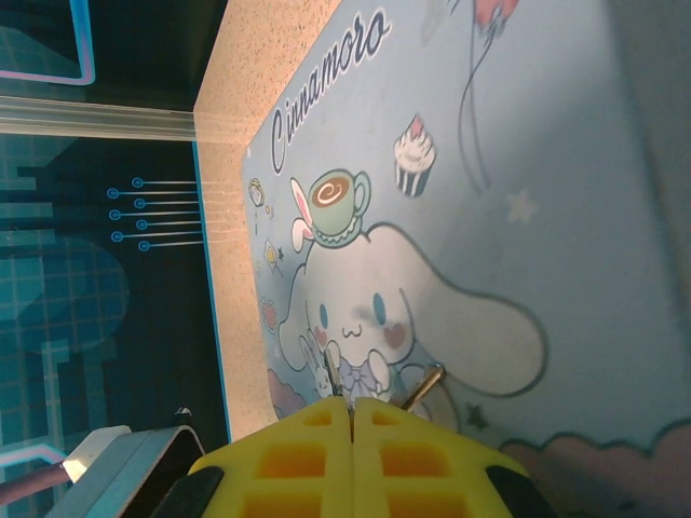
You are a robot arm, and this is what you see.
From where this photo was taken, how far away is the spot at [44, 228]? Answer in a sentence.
It's 644 millimeters away.
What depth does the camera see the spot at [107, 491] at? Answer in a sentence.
Its depth is about 103 millimeters.
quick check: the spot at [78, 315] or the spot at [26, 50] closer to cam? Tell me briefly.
Looks like the spot at [26, 50].
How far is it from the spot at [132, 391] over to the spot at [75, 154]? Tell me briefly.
Roughly 392 millimeters.
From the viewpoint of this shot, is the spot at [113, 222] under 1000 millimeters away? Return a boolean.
true
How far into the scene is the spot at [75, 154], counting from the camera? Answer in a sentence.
The spot at [75, 154] sits about 677 millimeters away.
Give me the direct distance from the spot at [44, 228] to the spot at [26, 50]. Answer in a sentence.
It comes to 251 millimeters.
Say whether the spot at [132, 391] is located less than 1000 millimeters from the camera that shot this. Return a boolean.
true
